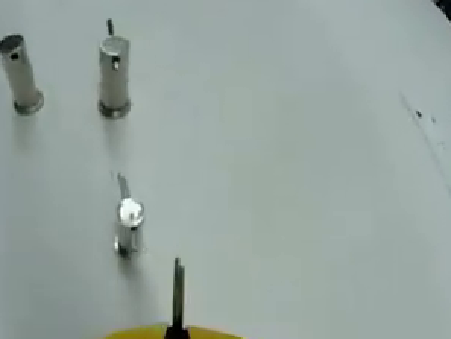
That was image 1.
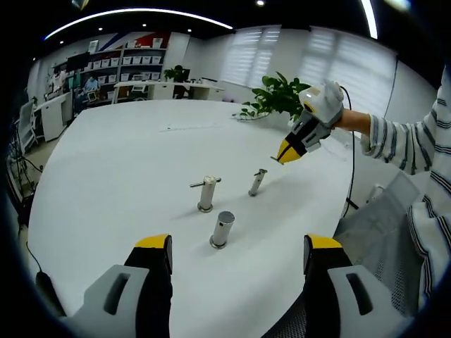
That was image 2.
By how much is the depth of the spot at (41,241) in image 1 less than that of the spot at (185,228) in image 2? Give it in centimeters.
3.2 centimeters
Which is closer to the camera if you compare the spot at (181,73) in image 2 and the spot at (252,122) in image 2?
The spot at (252,122) in image 2
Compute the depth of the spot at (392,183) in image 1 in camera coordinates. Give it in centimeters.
29.5 centimeters
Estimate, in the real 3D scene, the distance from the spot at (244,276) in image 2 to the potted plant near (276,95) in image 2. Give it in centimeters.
86.6 centimeters
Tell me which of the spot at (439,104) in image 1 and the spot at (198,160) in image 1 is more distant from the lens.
The spot at (439,104) in image 1
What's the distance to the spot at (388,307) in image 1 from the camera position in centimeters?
23.3 centimeters
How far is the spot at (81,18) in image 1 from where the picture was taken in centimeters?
27.6 centimeters
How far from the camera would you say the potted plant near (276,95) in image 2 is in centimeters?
76.3 centimeters
